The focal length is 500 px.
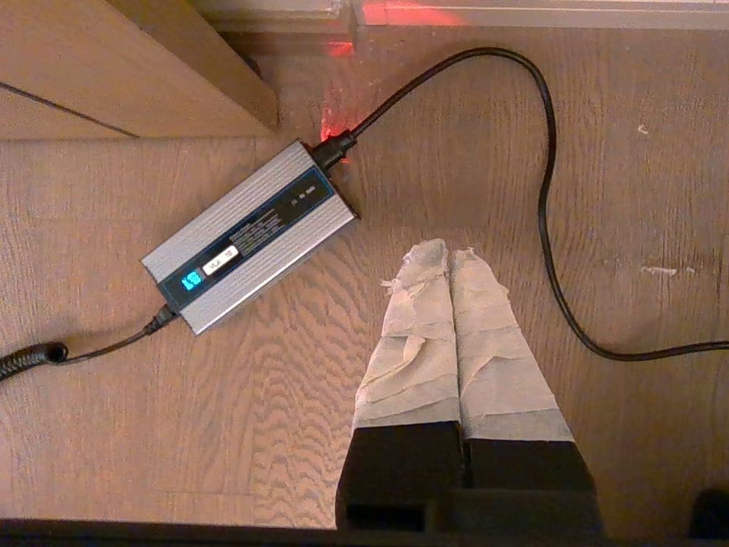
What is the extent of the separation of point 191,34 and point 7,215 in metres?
0.405

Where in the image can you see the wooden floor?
(669, 191)

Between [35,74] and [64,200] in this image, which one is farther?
[64,200]

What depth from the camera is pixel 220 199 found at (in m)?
0.522

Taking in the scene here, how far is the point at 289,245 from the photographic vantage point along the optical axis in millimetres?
515

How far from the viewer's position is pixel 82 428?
0.605 m

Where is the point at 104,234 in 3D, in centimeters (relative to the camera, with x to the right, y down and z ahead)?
(-30.0, -4.5, 58.7)

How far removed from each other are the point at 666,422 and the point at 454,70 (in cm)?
46.5

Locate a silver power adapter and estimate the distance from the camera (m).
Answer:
(250,235), 0.517 m

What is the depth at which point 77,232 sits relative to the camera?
590mm

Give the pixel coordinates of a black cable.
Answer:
[544, 199]

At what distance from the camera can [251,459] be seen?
0.586m

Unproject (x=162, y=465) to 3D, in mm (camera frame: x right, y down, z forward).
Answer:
(-241, 229, 597)

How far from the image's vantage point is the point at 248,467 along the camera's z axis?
58.7 cm

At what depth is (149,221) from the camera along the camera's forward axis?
0.580 metres

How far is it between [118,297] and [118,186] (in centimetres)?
12.8

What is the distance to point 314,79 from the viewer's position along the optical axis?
55.5cm

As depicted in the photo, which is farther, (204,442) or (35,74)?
(204,442)

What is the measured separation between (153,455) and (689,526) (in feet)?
2.090

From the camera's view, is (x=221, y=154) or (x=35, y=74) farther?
(x=221, y=154)
